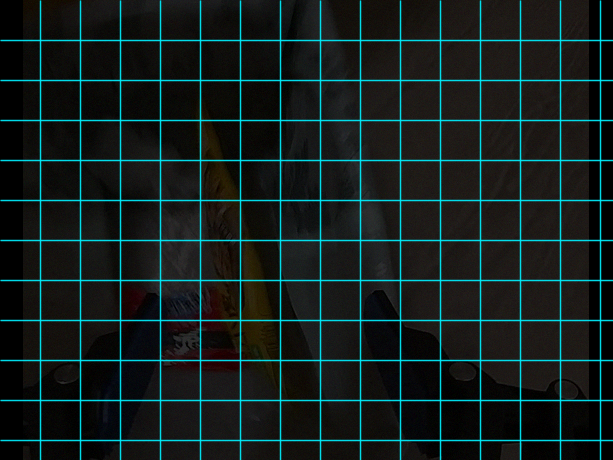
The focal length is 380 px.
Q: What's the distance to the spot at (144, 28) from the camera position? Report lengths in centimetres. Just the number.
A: 16.5
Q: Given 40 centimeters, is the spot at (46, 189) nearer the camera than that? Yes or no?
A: Yes
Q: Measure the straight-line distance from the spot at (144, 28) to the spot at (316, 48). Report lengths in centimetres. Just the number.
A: 9.5
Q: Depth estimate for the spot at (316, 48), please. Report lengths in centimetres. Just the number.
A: 15.3
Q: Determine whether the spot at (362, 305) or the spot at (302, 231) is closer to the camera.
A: spot at (362, 305)
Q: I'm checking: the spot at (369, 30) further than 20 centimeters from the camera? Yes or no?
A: Yes
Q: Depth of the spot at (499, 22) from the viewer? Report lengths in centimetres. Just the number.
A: 37.3
